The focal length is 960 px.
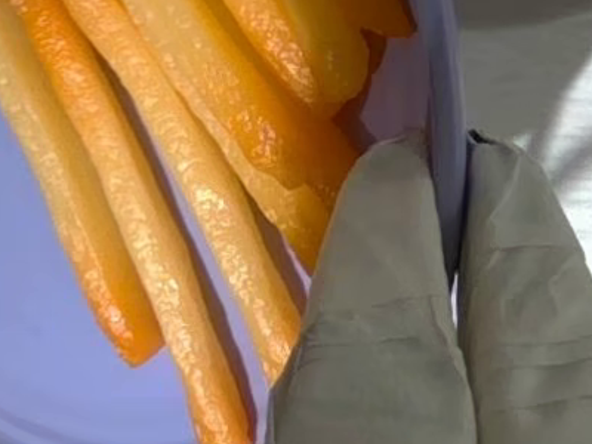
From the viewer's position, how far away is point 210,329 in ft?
0.518

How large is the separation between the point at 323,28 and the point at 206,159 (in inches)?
1.14

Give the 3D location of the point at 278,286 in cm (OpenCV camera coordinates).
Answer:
(-0.2, 1.0, 14.7)

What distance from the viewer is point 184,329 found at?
0.158m

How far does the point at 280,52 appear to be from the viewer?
0.442 ft

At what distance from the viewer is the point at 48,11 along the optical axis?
0.529 feet

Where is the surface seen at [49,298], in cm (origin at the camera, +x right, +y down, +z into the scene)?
(-4.8, 1.5, 19.2)

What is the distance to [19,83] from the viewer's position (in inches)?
6.49

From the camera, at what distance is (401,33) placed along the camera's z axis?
13.0cm

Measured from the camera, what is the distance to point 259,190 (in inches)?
5.57

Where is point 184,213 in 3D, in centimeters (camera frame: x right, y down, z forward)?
(-1.8, -0.1, 15.8)

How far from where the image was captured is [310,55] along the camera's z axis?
0.133 m

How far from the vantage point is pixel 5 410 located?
0.643ft
